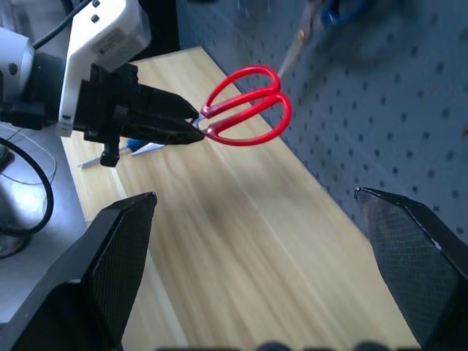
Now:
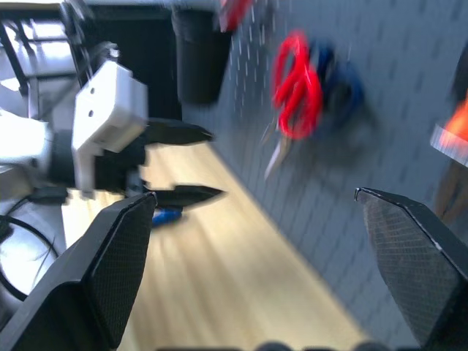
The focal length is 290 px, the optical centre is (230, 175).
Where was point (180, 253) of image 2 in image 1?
[187, 168]
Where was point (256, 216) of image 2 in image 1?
[261, 129]
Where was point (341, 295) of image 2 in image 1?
[347, 202]
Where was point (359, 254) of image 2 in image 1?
[371, 160]
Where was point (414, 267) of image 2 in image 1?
on the gripper
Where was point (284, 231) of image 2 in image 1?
[291, 143]
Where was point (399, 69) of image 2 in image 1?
out of view
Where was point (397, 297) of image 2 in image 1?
on the gripper
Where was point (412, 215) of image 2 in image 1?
on the gripper
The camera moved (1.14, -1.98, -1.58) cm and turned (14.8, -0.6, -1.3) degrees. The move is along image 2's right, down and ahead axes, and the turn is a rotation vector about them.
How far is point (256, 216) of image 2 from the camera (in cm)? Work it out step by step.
In image 1: (261, 129)
Lens distortion: small
Corrected for the turn = (261, 129) rotated by (-14.8, 0.6, 1.3) degrees = (264, 205)
Parallax in y = 205 - 216 = -11 px
Pixels from centre = 205 - 175 = 30 px
Depth = (focal length * move down - pixels from centre * move ahead) / parallax = (290 * (-1.98) - 30 * (-1.58)) / (-11) = (-574.2 - (-47.4)) / (-11) = -526.8 / (-11) = 47.9 cm
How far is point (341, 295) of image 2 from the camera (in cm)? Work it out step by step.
In image 1: (347, 202)
Lens distortion: small
Corrected for the turn = (347, 202) rotated by (-14.8, 0.6, 1.3) degrees = (356, 284)
Parallax in x = 356 - 341 = 15 px
Pixels from centre = 356 - 230 = 126 px
Depth = (focal length * move right - pixels from centre * move ahead) / parallax = (290 * 1.14 - 126 * (-1.58)) / 15 = (330.6 - (-199.08)) / 15 = 529.68 / 15 = 35.3 cm
